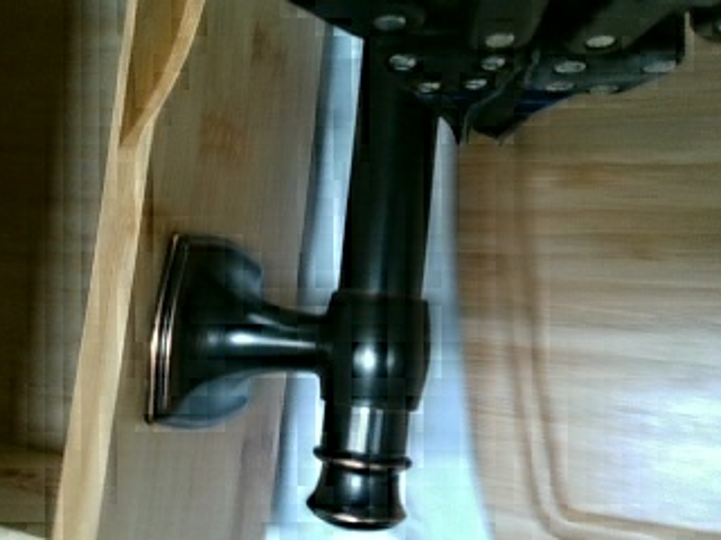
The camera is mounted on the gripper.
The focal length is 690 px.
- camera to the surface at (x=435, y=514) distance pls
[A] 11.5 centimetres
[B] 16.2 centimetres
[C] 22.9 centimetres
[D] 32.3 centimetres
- [C] 22.9 centimetres
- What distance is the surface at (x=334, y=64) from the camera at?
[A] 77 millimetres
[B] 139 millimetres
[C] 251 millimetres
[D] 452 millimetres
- [C] 251 millimetres
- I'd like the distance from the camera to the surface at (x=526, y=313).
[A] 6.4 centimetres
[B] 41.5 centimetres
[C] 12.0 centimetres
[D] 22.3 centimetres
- [D] 22.3 centimetres
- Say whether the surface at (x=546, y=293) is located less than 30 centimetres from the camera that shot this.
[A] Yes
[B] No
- [A] Yes
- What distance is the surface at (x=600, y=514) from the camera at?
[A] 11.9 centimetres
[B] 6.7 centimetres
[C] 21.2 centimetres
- [C] 21.2 centimetres
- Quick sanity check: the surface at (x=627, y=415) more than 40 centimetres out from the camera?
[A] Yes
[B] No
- [B] No
